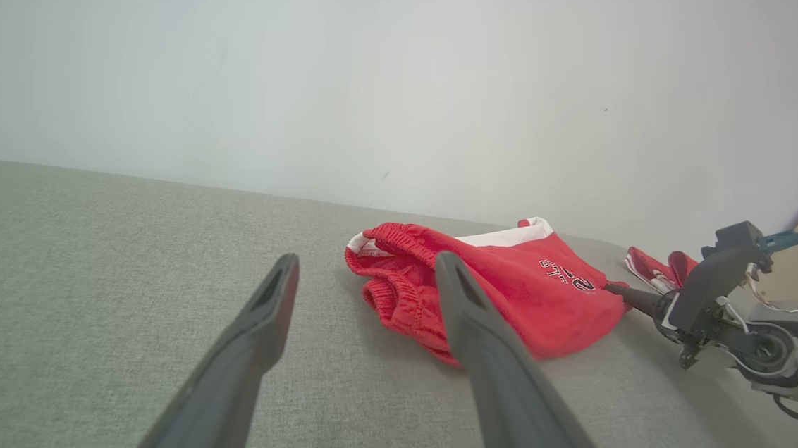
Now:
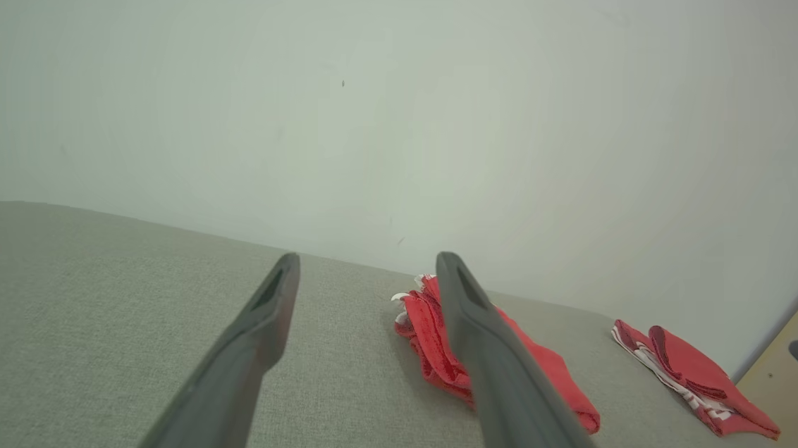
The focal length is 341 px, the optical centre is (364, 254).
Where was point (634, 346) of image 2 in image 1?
[650, 275]
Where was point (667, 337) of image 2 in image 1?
[689, 264]
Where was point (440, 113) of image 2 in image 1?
[425, 7]
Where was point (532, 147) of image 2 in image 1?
[535, 50]
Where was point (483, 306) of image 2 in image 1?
on the gripper
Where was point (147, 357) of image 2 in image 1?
[43, 348]
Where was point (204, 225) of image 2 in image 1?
[150, 170]
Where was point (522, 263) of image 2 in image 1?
[521, 192]
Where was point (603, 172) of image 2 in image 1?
[614, 79]
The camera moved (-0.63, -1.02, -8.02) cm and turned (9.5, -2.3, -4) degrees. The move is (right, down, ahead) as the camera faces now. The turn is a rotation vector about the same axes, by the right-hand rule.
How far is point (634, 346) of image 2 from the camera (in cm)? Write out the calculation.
Same point in image 1: (650, 275)
Lens distortion: too large to triangulate
Estimated depth ≈ 51.1 cm
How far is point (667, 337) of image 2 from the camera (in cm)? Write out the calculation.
Same point in image 1: (689, 264)
Lens distortion: too large to triangulate
Estimated depth ≈ 48.6 cm
